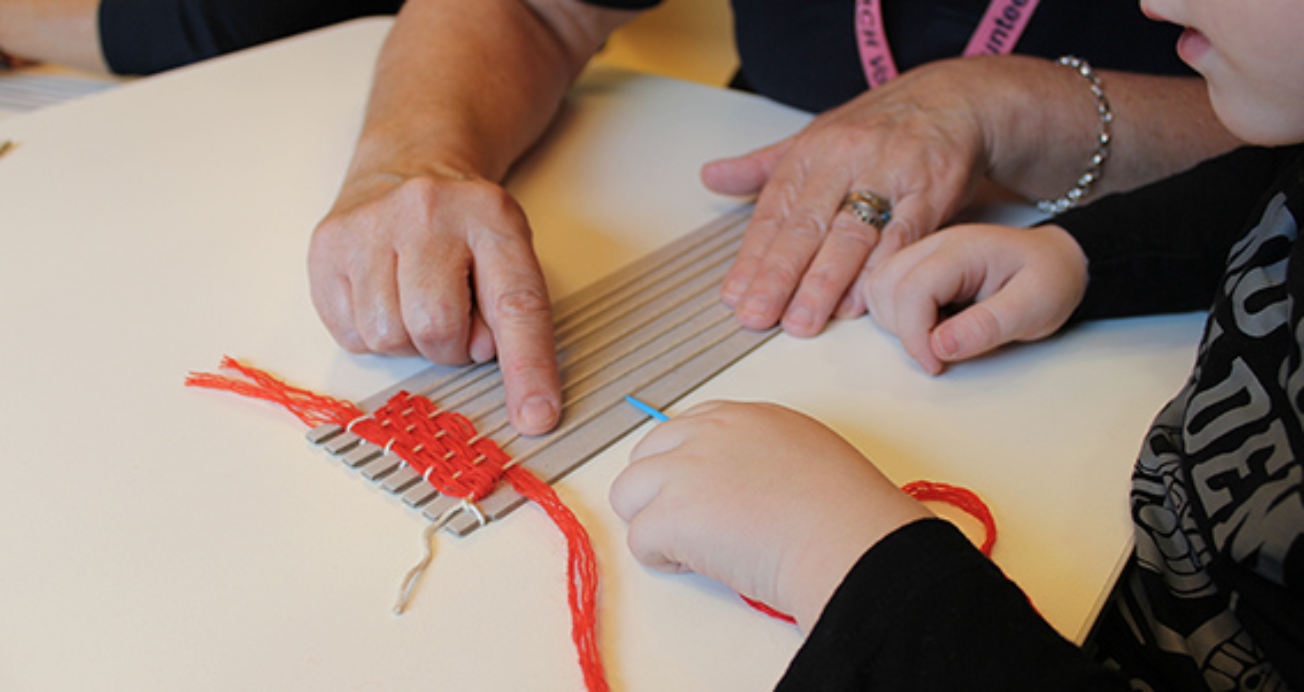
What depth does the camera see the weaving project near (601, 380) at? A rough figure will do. about 0.51 metres
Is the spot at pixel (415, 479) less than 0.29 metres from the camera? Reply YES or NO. NO
